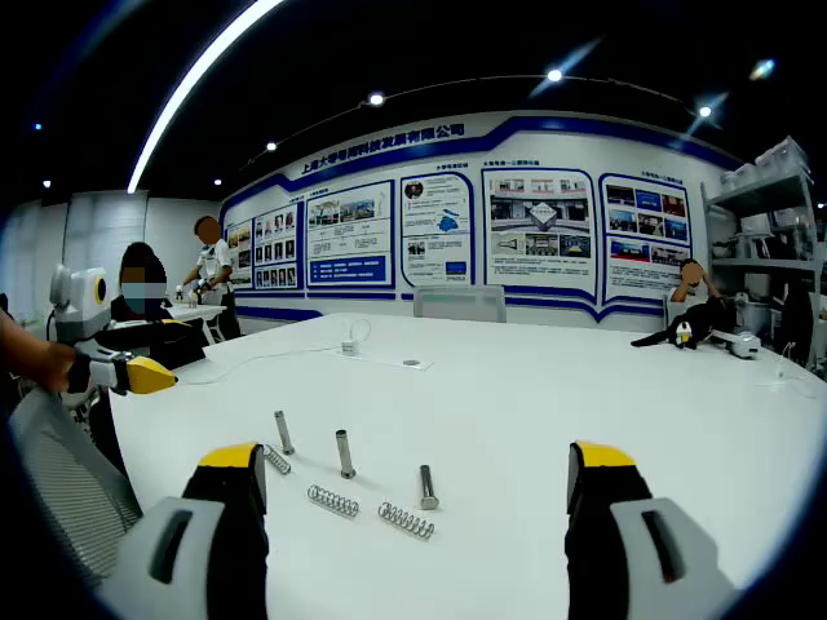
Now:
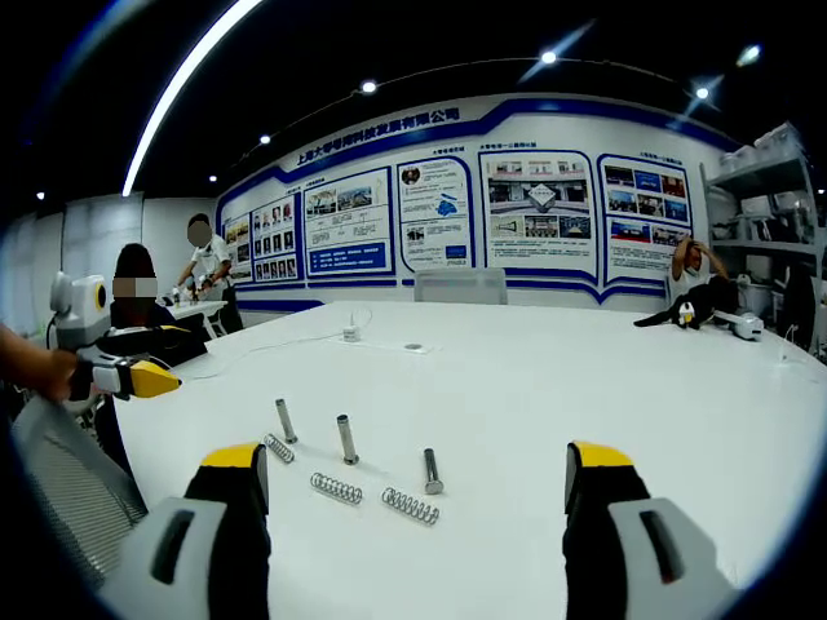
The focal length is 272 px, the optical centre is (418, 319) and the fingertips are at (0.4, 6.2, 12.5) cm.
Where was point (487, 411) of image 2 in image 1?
[484, 428]
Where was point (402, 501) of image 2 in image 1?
[398, 516]
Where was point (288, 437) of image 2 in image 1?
[286, 448]
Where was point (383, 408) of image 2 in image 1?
[380, 423]
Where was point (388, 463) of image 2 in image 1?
[384, 478]
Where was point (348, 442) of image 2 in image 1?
[345, 456]
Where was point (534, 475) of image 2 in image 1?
[529, 492]
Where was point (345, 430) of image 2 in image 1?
[343, 445]
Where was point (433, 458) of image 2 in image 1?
[429, 475]
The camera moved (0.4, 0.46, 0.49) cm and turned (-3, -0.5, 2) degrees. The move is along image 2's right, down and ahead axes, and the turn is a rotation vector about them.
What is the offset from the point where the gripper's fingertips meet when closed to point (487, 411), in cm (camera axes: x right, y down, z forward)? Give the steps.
Same point in image 1: (484, 428)
Lens distortion: small
Corrected for the turn = (484, 428) rotated by (3, 0.5, -2) degrees = (489, 410)
Parallax in x = 489 − 487 = 2 px, too small to triangulate
Depth ≈ 34.9 cm
Right of the camera ≈ 9.4 cm
Down from the camera ≈ 12.5 cm
Offset = (right, down, depth) − fingertips = (9.4, 12.5, 34.9) − (0.4, 6.2, 12.5) = (9.0, 6.3, 22.4) cm
Between the fingers? no
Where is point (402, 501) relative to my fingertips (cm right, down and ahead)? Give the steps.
Same point in image 1: (398, 516)
Lens distortion: too large to triangulate
Depth ≈ 20.3 cm
Right of the camera ≈ -1.4 cm
Down from the camera ≈ 16.2 cm
Offset = (right, down, depth) − fingertips = (-1.4, 16.2, 20.3) − (0.4, 6.2, 12.5) = (-1.8, 10.0, 7.8) cm
Between the fingers? no
